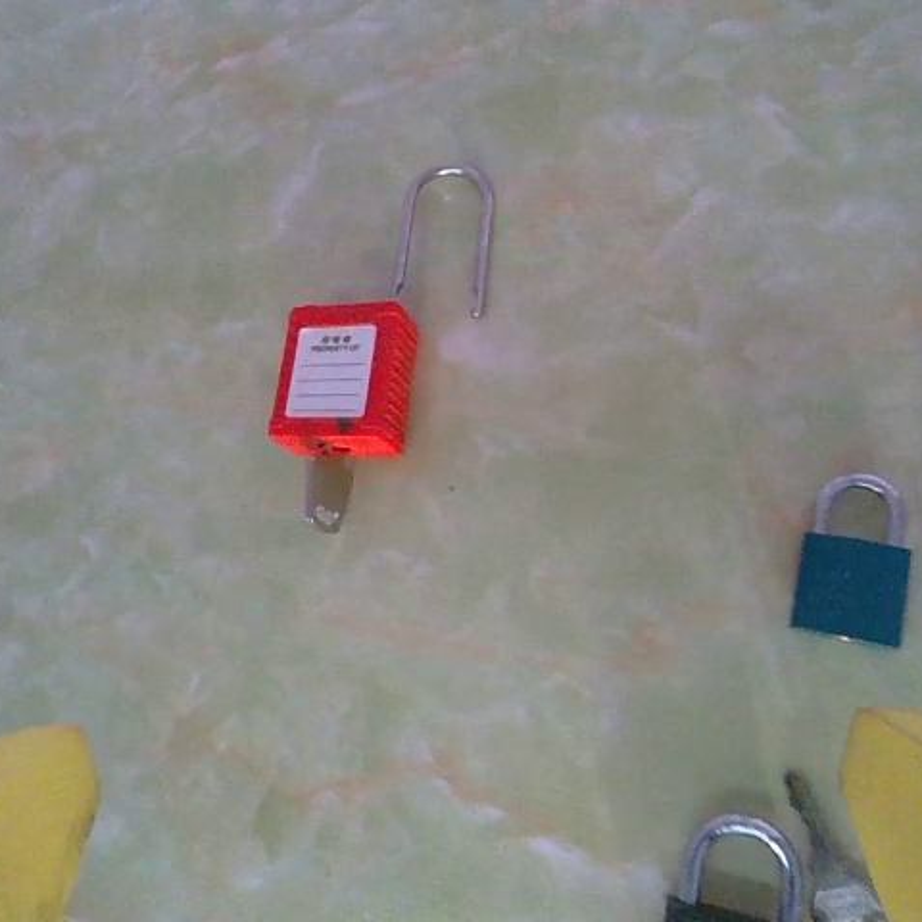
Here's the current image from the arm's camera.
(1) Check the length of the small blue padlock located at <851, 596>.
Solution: The actual length of the small blue padlock located at <851, 596> is close to 0.042 m.
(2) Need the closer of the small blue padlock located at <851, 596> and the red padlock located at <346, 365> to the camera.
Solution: Looking at the small blue padlock located at <851, 596> and the red padlock located at <346, 365>, what sits nearer the lens is the small blue padlock.
